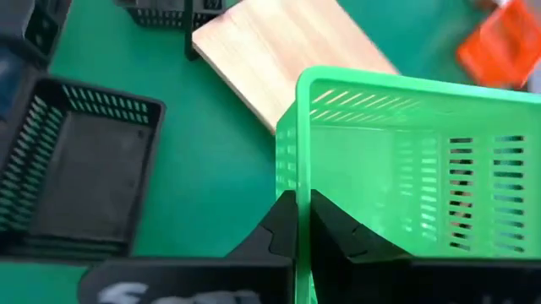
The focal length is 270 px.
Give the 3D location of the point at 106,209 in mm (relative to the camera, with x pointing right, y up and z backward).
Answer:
(-169, -55, -279)

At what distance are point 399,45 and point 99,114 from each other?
1.479 feet

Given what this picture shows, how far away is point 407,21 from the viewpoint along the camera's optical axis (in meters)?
0.474

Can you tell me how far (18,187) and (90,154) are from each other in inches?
2.50

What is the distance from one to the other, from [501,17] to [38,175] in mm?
739

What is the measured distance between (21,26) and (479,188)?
15.36 inches

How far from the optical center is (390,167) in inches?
7.42

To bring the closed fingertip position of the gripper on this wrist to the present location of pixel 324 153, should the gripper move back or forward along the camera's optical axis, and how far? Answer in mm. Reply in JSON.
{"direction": "forward", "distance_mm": 65}

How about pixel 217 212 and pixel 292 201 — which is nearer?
pixel 292 201

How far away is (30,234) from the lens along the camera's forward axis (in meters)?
0.257

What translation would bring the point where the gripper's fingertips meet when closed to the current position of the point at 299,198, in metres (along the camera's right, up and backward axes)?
(-0.001, 0.004, 0.017)

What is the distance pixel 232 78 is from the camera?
0.302 meters

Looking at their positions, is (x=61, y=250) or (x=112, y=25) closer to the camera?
(x=61, y=250)

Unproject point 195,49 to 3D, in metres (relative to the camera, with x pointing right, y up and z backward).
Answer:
(-0.083, 0.117, -0.303)

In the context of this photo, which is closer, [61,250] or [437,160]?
[437,160]

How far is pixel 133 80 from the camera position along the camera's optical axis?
1.018 ft

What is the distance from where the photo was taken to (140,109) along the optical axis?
273 millimetres

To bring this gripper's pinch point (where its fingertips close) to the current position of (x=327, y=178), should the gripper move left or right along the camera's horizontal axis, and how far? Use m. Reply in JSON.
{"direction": "right", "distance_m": 0.025}

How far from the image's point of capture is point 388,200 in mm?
186

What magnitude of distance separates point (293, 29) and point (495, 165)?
0.261 meters

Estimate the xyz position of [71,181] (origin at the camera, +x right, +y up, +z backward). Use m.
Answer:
(-0.201, -0.027, -0.274)

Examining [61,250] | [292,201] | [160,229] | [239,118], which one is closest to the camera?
[292,201]

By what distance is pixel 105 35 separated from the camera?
309 mm

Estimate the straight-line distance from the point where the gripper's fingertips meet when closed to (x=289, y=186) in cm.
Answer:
1.1

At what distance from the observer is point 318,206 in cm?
8.8

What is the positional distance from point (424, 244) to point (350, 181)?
71mm

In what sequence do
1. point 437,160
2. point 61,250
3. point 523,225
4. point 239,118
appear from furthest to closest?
point 239,118 → point 61,250 → point 437,160 → point 523,225
